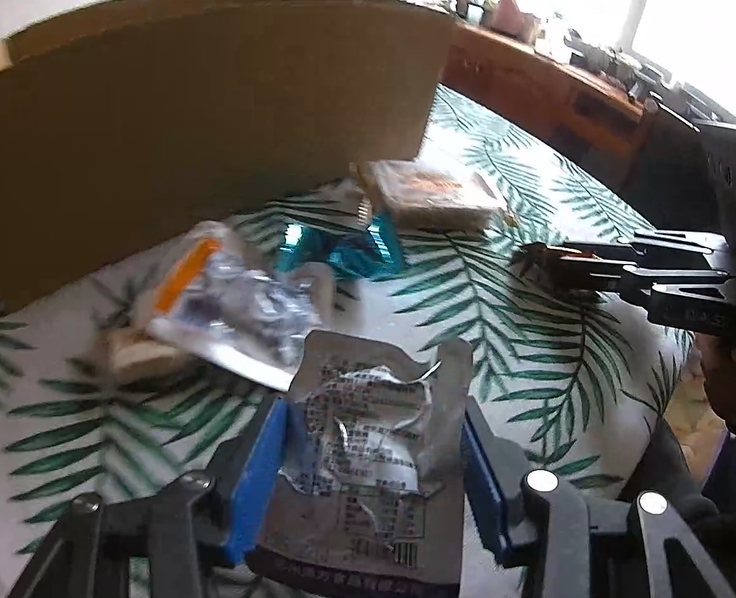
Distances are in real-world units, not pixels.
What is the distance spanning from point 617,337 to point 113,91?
291mm

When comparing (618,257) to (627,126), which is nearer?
(618,257)

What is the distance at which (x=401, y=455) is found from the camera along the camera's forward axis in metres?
0.101

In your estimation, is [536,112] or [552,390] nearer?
[552,390]

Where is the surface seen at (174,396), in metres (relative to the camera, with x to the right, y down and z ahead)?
(-0.079, 0.039, 0.143)

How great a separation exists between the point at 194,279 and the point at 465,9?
1.837 metres

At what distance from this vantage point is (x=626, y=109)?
89.9 centimetres

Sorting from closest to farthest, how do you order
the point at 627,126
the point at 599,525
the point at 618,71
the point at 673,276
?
the point at 599,525
the point at 673,276
the point at 627,126
the point at 618,71

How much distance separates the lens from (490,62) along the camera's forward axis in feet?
3.923

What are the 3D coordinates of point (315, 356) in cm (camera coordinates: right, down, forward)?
(-1.7, 1.8, 12.2)

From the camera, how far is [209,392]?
148mm

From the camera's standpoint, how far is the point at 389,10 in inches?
6.88

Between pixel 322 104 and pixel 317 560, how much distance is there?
213 millimetres

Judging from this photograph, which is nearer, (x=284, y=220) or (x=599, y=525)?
(x=599, y=525)

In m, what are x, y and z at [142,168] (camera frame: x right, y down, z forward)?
(-0.108, -0.062, 0.157)

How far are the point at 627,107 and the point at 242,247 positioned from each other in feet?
4.079

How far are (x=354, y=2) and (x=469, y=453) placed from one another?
206 mm

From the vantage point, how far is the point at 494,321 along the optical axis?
198 mm

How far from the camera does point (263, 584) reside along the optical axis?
0.102 m

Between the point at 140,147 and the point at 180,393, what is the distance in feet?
0.369

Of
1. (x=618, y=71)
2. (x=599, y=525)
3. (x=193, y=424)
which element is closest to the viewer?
(x=599, y=525)

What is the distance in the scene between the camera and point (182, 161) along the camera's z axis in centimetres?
17.1

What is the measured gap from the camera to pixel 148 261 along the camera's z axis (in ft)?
0.613
